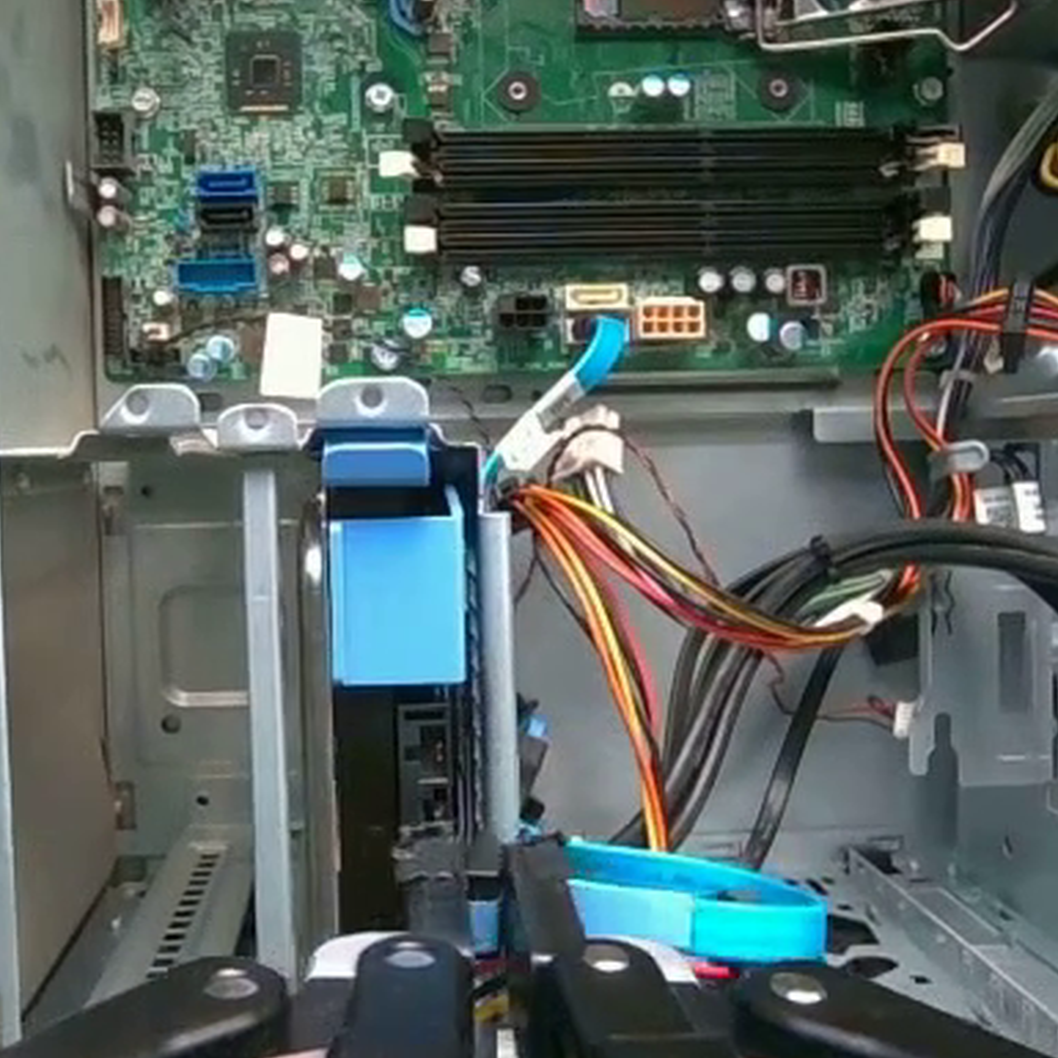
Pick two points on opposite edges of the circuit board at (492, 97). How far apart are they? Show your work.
Real size ≈ 24.5 cm
Endpoints: (94, 97), (946, 97)
Apparent size = 946 - 94 = 852 px
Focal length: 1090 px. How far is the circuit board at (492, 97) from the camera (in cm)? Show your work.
Distance = focal length · real size / apparent size = 1090 · 24.5 / 852 = 31.3 cm
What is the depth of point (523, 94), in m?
0.310
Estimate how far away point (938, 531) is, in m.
0.256
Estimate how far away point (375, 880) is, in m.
0.176
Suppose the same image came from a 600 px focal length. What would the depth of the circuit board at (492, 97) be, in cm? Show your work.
Distance = focal length · real size / apparent size = 600 · 24.5 / 852 = 17.3 cm
